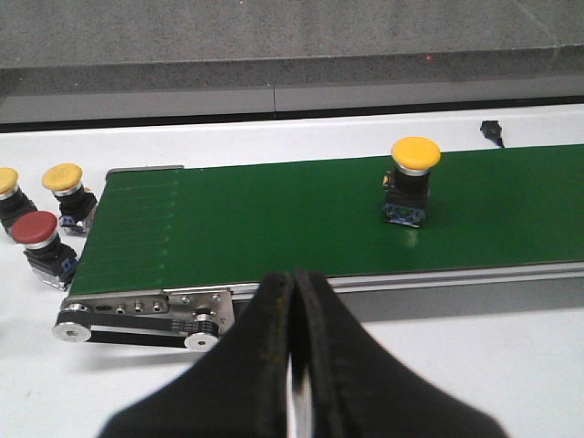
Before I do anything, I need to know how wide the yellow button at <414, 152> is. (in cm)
roughly 3.8 cm
